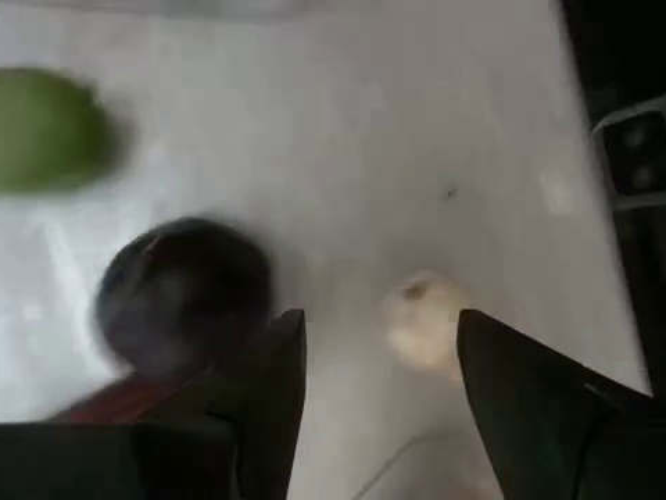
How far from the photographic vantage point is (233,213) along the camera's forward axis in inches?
8.25

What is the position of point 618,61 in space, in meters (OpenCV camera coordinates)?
(0.150, -0.099, 0.232)

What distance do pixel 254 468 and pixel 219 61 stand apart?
190mm

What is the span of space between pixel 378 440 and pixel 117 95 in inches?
8.01

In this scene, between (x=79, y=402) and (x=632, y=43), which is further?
(x=632, y=43)

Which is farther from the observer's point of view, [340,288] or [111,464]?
[340,288]

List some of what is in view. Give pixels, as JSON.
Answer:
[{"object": "dark purple fruit", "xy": [182, 295]}]

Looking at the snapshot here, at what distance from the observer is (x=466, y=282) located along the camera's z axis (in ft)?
0.746

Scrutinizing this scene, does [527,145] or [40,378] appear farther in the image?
[527,145]

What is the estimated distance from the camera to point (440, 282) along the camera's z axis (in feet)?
0.739

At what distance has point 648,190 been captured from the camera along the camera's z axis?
238 mm

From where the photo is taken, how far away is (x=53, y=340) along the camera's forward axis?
19.8 centimetres

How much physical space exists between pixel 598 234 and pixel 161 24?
242 mm

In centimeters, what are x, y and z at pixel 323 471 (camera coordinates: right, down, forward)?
(-0.4, 10.8, 21.8)

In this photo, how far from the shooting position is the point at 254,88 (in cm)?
21.1

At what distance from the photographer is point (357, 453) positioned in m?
0.220

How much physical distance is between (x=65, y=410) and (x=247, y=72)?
0.173 m

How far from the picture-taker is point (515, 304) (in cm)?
23.2
